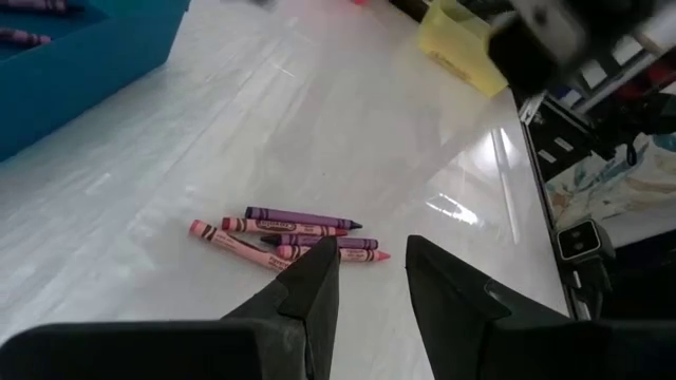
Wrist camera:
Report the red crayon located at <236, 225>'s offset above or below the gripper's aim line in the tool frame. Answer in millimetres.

down by 37 mm

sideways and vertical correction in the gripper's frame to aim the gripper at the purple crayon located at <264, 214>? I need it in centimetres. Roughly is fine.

left by 6 cm; down by 4 cm

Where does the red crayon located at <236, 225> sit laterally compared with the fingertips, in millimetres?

left by 77 mm

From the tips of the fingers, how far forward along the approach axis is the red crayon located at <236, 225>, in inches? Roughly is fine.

4 in

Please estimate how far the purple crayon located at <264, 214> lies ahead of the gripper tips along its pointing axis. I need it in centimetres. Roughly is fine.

12 cm

